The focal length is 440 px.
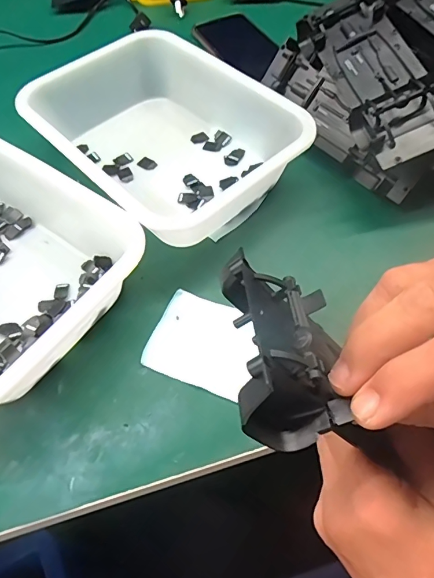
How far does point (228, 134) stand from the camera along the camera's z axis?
0.46 meters

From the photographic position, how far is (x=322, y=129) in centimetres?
42.9

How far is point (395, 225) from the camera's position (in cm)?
39.4

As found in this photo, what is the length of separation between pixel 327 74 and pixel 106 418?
36.2 centimetres

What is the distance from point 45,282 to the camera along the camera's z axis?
37.2cm

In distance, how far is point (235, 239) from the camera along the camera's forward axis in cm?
39.4

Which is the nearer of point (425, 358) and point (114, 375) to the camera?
point (425, 358)

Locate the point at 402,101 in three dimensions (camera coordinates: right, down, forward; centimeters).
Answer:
(15.2, -15.4, 36.0)

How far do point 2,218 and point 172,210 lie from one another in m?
0.16

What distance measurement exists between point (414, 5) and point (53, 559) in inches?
27.82

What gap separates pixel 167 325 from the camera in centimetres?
34.9

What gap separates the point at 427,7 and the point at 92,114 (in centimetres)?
34.3

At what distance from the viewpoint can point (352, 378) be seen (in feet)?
0.55

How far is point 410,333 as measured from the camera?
0.512 feet

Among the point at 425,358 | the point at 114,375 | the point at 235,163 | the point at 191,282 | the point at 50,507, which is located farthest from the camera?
the point at 235,163

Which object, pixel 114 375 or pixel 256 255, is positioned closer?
pixel 114 375

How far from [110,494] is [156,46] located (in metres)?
0.43

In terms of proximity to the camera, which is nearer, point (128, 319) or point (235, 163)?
point (128, 319)

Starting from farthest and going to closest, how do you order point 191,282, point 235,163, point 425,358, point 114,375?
point 235,163 > point 191,282 > point 114,375 > point 425,358

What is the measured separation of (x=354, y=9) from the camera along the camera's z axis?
0.42 metres

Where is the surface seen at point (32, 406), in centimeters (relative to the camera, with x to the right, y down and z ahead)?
(-13.2, 8.4, 31.4)

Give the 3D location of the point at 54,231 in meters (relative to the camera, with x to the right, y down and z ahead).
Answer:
(-0.146, -0.052, 0.393)

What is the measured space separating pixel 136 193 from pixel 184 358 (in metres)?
0.18
